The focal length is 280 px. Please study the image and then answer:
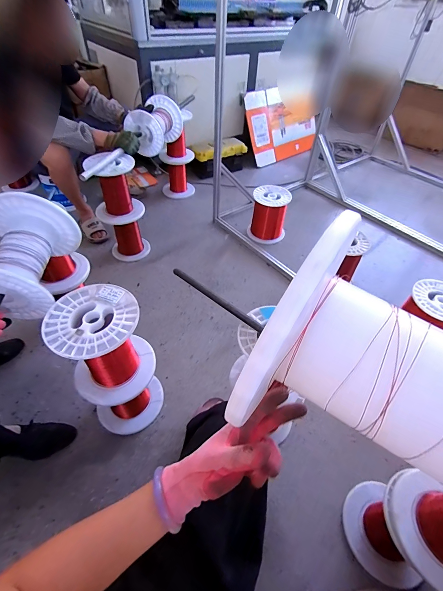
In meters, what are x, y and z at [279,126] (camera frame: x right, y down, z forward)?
(0.435, -1.279, 2.154)

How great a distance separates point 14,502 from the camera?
76.0 centimetres

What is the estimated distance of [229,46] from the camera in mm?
1678

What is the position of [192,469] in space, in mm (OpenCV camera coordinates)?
(-33, 200, 328)

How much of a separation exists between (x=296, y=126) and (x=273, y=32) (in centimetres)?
60.2

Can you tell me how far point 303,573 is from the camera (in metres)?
0.702

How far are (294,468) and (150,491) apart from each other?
2.166ft

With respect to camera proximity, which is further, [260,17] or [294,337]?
[260,17]

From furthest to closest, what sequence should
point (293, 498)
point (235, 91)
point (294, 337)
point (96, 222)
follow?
point (235, 91) > point (96, 222) > point (293, 498) > point (294, 337)

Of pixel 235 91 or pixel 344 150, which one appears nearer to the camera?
pixel 235 91

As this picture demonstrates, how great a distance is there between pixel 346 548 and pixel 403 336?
81.9 centimetres

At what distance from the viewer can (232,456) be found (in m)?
0.301

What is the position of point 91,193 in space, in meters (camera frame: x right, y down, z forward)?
(-0.772, -0.605, 1.693)

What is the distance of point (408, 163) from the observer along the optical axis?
2.132 metres

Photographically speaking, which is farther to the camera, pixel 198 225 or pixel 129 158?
pixel 198 225

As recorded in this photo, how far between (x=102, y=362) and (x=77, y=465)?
14.70 inches

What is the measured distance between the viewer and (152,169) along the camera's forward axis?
77.27 inches

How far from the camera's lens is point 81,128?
1106mm

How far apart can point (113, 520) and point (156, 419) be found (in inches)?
25.19

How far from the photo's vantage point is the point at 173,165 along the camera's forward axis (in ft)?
5.672

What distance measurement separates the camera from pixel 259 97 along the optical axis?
77.48 inches

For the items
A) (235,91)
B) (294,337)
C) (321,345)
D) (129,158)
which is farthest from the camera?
(235,91)

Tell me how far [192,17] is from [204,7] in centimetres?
15.2
